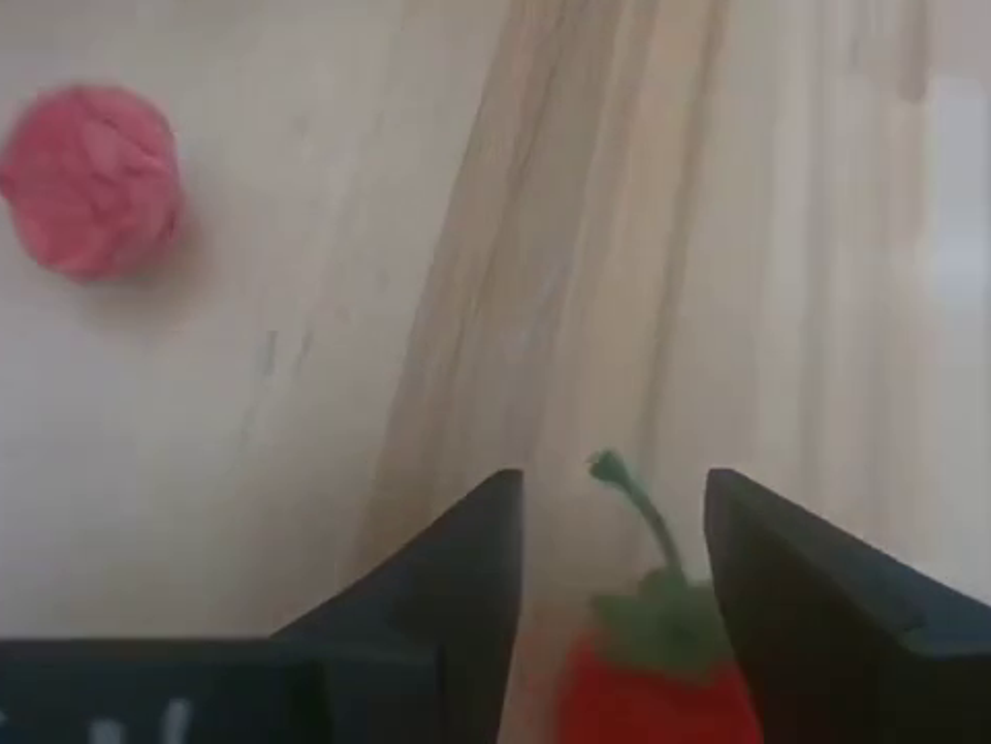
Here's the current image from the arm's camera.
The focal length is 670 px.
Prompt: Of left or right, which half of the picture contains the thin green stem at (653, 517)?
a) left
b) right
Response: b) right

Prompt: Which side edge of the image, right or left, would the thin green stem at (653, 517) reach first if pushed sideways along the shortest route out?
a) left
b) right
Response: b) right

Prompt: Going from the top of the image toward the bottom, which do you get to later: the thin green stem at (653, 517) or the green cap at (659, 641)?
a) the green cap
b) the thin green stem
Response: a) the green cap

